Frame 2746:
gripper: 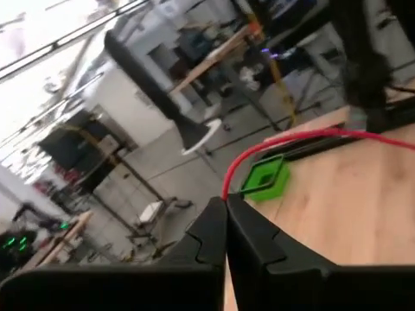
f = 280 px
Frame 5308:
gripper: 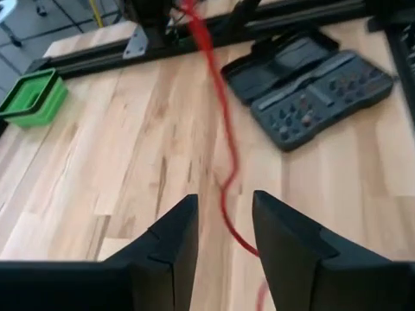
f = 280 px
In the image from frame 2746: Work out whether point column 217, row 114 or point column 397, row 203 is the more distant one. Point column 217, row 114
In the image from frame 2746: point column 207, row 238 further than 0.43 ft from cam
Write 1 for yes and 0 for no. 0
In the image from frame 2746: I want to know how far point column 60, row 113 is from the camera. 14 ft
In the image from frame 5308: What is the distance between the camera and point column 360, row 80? 1 ft
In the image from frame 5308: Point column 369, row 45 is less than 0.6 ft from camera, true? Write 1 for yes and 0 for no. 0
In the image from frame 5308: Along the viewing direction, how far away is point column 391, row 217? 1 ft
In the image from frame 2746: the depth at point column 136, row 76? 7 ft
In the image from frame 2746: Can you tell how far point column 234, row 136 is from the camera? 12 ft
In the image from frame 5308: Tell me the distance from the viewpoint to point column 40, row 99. 2 ft
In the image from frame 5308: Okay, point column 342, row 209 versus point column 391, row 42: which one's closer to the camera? Point column 342, row 209
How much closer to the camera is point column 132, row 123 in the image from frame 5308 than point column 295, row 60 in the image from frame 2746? 7 ft
